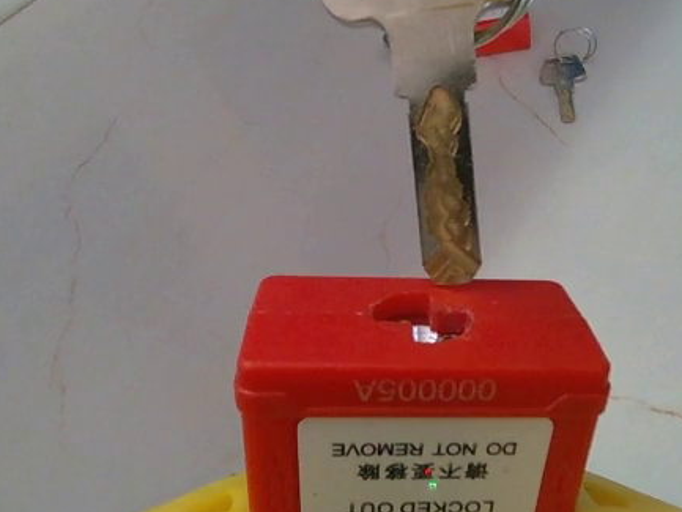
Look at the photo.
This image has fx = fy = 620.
depth margin the surface at (147, 254) over the keyhole at (429, 314) - 26.3cm.
depth margin the surface at (8, 211) over the red safety padlock at (421, 446) - 32.7cm.
depth margin the surface at (14, 25) over the surface at (350, 415) - 47.9cm.
distance the keyhole at (429, 314) to the red safety padlock at (421, 446) - 1.5cm.
